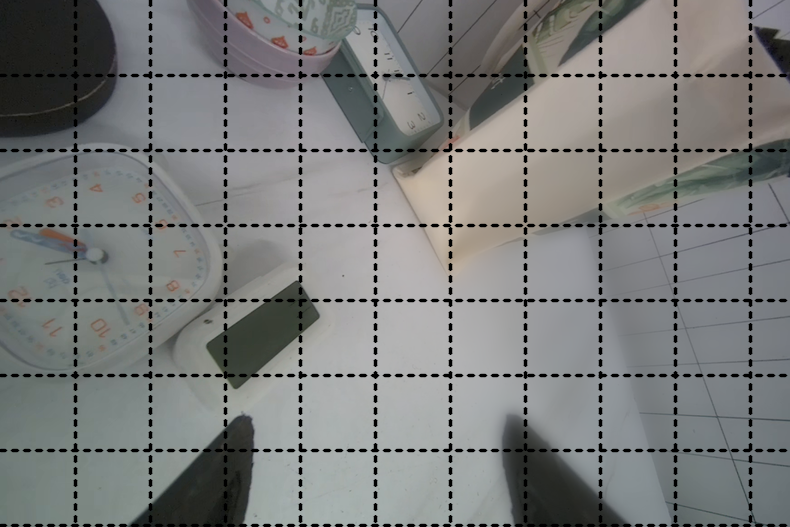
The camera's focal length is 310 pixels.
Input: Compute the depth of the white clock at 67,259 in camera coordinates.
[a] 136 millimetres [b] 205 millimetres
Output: a
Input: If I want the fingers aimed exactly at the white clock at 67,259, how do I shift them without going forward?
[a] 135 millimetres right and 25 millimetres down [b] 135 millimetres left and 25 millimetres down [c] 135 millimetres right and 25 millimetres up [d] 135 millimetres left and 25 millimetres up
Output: d
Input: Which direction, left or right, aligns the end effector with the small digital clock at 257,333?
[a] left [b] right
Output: a
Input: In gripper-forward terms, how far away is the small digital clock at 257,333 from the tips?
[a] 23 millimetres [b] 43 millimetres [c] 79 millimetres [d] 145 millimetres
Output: c
